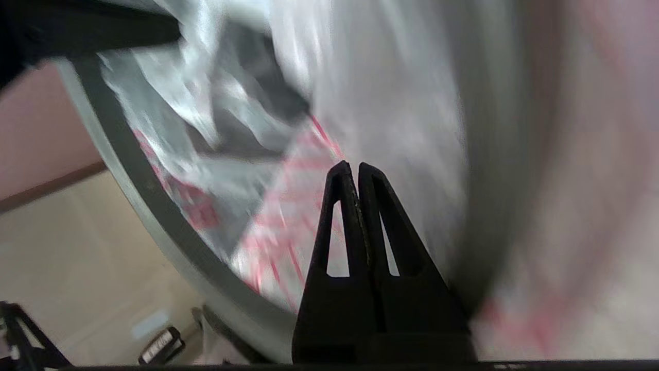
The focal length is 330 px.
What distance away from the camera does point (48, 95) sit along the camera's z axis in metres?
0.512

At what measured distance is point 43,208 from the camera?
1.961ft

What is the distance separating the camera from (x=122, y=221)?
0.775m

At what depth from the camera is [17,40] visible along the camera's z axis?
167 mm

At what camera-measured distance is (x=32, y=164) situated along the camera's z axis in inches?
20.95

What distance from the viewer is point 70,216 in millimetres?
645

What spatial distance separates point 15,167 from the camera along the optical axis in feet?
1.698
